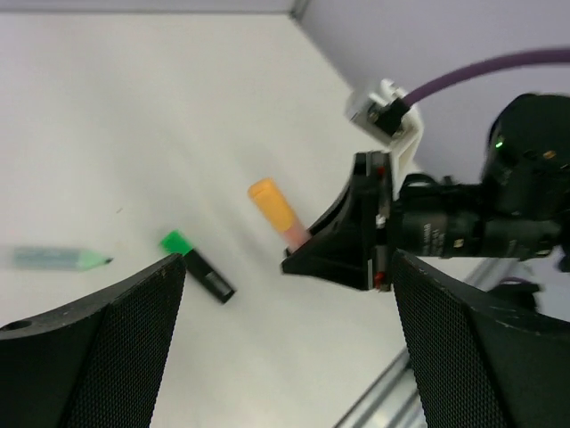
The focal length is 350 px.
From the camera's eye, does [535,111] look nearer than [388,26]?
Yes

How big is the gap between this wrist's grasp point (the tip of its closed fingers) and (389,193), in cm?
12.3

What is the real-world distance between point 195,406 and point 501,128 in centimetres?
35.6

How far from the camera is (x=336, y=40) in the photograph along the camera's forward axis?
84.6 cm

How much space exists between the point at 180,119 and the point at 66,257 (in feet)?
0.854

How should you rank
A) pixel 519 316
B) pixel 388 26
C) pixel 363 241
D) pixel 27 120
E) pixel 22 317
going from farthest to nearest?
1. pixel 388 26
2. pixel 27 120
3. pixel 22 317
4. pixel 363 241
5. pixel 519 316

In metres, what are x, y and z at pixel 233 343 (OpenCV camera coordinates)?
(-0.064, 0.145, 0.394)

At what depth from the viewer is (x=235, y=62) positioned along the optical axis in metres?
0.653

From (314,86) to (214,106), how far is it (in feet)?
0.806

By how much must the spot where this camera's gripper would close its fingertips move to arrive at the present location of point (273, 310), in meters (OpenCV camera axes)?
(-0.019, 0.100, 0.285)

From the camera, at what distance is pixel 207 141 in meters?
0.527

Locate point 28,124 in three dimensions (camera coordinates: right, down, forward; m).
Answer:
(-0.322, -0.112, 0.423)

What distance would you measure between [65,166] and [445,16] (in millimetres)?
694

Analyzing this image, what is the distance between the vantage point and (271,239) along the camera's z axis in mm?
485

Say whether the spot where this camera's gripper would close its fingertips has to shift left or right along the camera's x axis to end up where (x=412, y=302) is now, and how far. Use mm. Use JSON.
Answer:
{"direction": "right", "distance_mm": 45}

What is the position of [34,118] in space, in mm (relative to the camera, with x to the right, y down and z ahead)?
(-319, -121, 431)

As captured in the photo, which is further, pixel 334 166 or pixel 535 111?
pixel 334 166

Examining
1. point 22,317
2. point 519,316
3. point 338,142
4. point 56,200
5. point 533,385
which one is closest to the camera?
point 533,385

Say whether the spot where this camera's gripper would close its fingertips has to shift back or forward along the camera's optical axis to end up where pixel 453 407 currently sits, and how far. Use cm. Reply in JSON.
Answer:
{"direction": "back", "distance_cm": 5.7}

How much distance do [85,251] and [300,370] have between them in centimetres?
27.5

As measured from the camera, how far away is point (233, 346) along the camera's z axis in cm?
39.2

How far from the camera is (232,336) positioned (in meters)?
0.397

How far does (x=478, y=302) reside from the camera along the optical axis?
9.6cm

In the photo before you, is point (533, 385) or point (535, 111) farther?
point (535, 111)

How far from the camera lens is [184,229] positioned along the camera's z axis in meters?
0.439

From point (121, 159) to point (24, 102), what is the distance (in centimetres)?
13.7

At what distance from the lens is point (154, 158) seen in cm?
47.3
